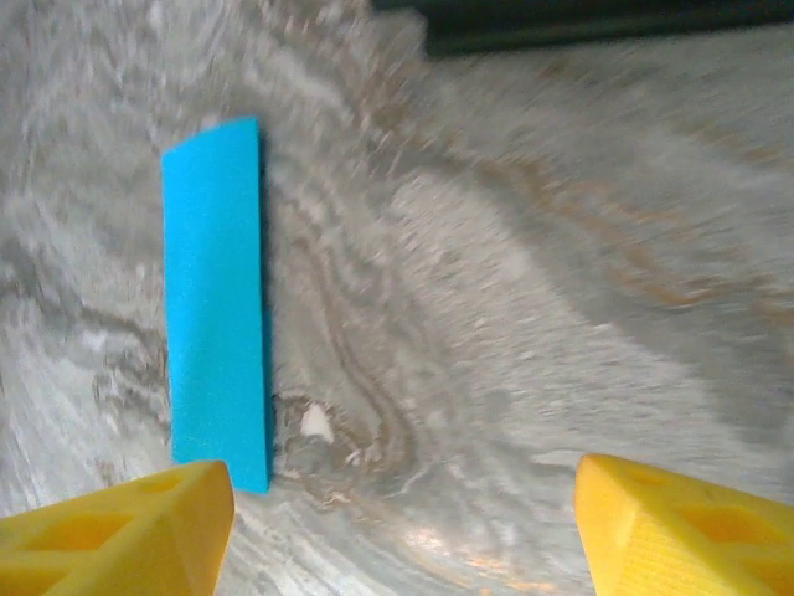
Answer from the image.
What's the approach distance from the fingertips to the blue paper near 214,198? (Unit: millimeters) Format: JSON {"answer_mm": 210}
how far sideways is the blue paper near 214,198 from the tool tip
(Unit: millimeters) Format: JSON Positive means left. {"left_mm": 107}
